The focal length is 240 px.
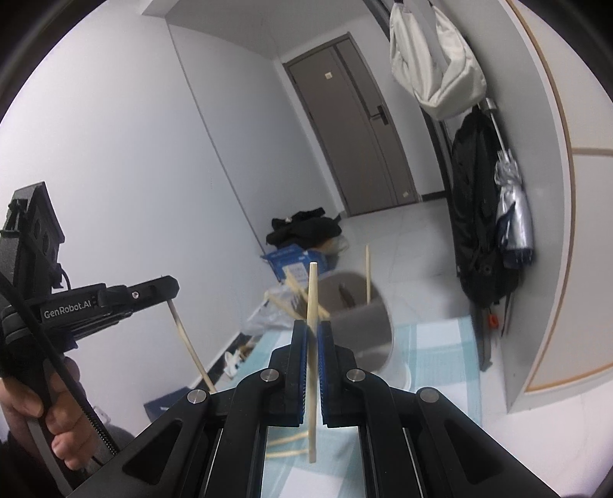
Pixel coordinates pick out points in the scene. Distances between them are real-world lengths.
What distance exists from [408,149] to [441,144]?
148.0 cm

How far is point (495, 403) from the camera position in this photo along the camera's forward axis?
409mm

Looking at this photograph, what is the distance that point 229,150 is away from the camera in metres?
1.418

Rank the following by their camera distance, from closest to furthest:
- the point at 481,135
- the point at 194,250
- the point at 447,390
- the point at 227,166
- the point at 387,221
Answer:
the point at 447,390, the point at 481,135, the point at 194,250, the point at 227,166, the point at 387,221

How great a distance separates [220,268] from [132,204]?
1.900ft

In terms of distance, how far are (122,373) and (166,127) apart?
48.25 inches

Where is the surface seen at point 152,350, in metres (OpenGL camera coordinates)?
(-0.667, -0.418, -0.793)

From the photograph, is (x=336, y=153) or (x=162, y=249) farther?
(x=336, y=153)

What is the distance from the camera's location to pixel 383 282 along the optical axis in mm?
1267

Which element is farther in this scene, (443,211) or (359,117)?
(359,117)

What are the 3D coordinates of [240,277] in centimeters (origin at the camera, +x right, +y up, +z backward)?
(-37.7, -15.9, -131.4)

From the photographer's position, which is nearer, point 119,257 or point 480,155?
point 480,155

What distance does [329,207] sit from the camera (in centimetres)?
253.4

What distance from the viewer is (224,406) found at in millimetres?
64

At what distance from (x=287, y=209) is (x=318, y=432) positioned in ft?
5.584

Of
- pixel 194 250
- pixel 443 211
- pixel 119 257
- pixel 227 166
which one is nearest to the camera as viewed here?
pixel 119 257

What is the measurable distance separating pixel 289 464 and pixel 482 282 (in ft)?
1.659

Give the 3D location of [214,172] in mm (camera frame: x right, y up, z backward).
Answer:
(-544, 460, -1284)

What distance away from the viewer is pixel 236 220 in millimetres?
1377

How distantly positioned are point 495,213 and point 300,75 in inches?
102.33

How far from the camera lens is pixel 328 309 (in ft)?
0.945

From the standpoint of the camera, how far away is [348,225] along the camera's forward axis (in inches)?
95.80

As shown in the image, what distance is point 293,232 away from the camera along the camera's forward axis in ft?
4.578
